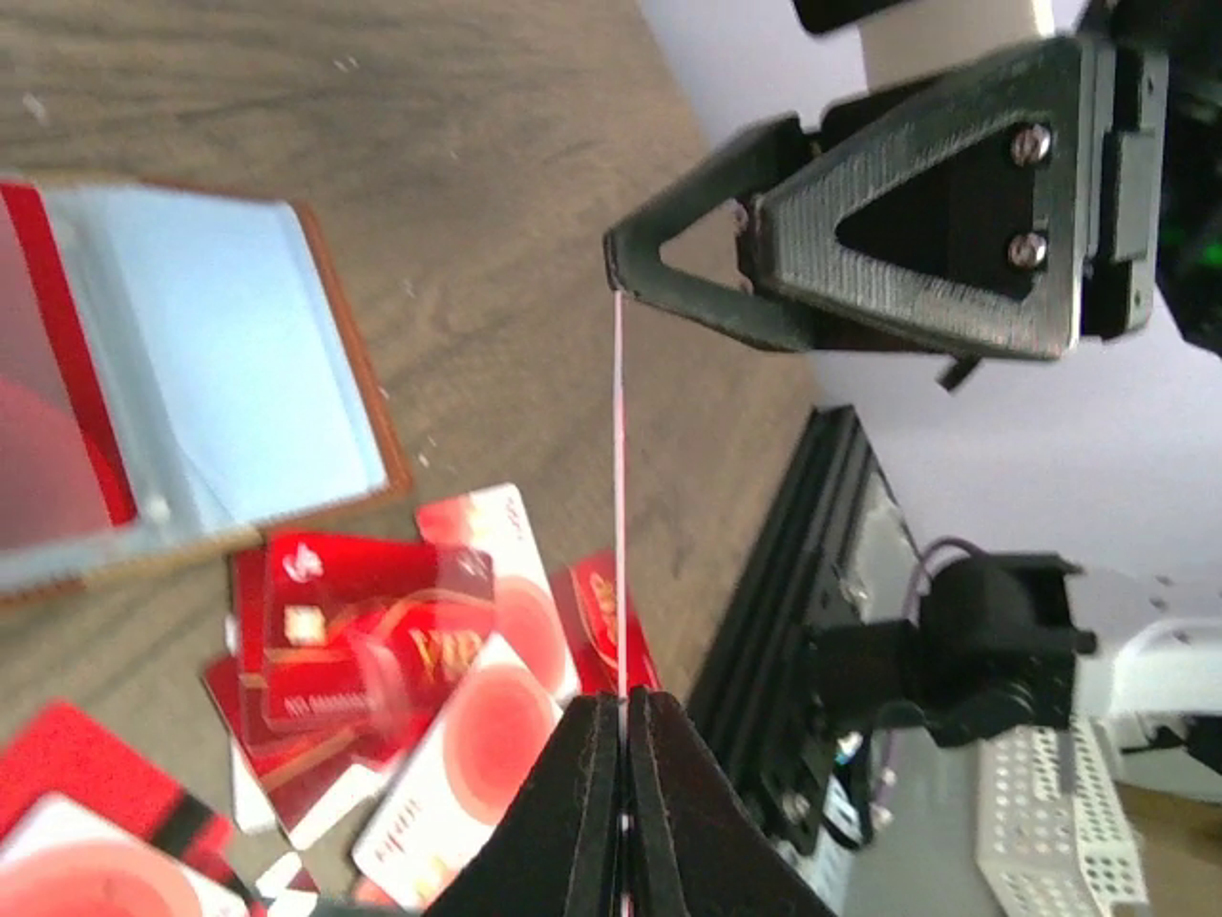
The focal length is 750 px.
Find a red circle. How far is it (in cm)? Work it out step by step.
Position in the image: (499, 717)
Edge pixels: (455, 795), (528, 672)
Size in pixels = √((528 − 455)² + (795 − 672)²) = 143 px
Real size ≈ 5.0 cm
Distance = focal length × real size ÷ size in pixels = 750 × 5.0 ÷ 143 = 26.2 cm
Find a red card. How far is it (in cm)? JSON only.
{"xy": [583, 587], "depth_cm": 32.0}
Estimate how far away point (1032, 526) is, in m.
0.692
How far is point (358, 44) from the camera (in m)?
0.296
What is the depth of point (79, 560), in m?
0.166
